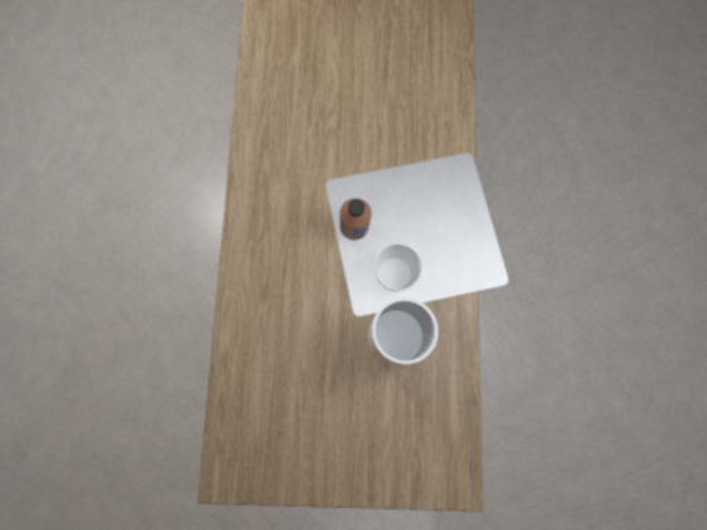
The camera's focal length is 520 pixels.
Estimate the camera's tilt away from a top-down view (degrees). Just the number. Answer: 12
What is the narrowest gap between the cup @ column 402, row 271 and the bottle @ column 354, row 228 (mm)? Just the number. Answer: 51
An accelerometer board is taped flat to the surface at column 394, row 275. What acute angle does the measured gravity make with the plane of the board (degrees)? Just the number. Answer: 90
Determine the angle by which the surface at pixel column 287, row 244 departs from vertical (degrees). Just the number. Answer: 90
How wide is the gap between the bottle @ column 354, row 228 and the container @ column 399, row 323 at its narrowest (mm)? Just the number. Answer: 147
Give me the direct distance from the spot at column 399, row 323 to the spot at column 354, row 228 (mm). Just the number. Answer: 202
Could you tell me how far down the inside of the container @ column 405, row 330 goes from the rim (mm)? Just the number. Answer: 130
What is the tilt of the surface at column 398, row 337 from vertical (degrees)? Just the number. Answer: 90
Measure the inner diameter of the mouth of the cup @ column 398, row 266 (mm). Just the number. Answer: 84
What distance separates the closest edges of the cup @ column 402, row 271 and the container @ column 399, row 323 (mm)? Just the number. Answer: 23
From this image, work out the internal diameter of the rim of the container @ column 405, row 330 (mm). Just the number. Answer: 99
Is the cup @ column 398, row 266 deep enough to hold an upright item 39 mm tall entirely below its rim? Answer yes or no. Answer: Yes.
